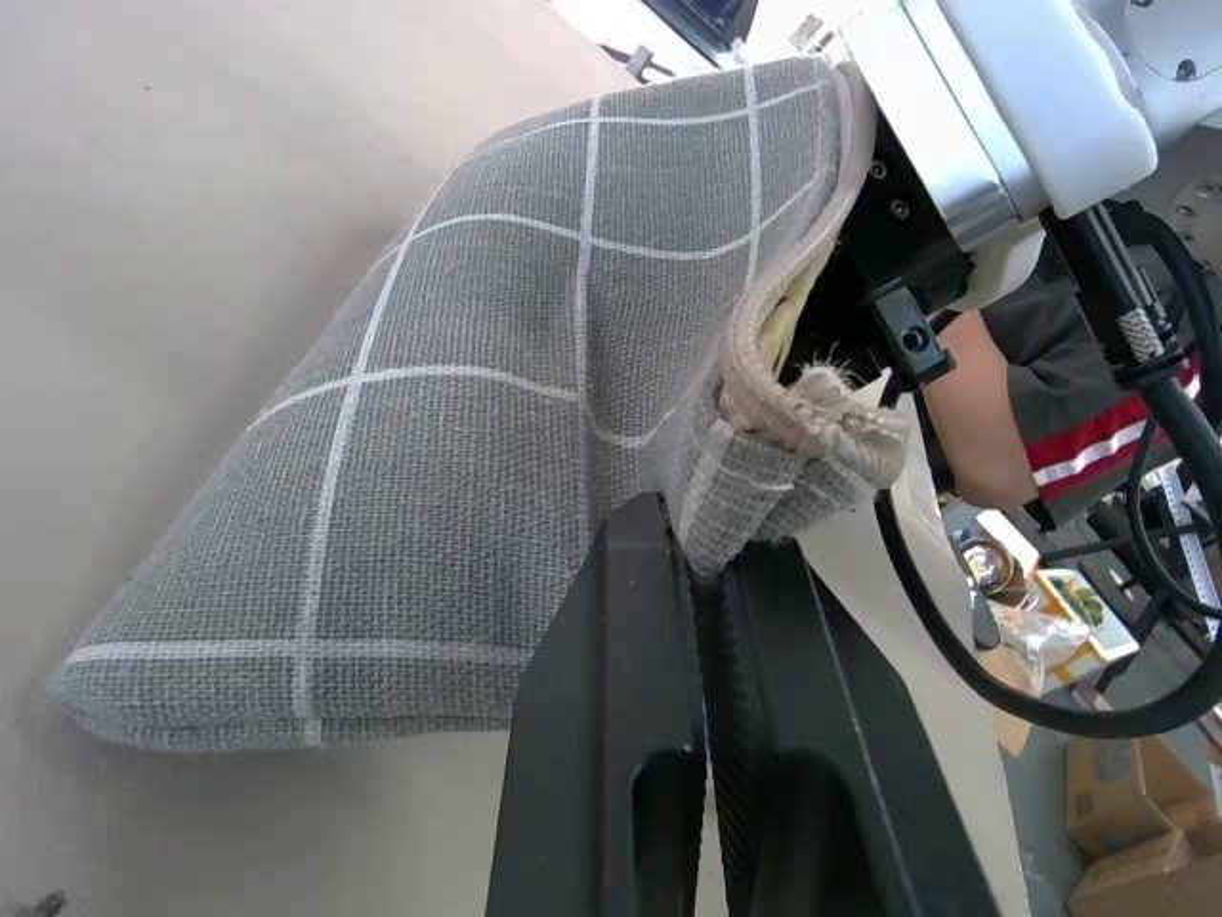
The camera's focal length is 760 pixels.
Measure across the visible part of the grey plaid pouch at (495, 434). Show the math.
Actual size ≈ 12.2 cm
Edges: (68, 705), (847, 211)
Apparent size = √((847 − 68)² + (705 − 211)²) = 922 px
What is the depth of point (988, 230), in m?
0.111
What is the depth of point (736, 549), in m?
0.072
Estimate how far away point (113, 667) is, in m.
0.092
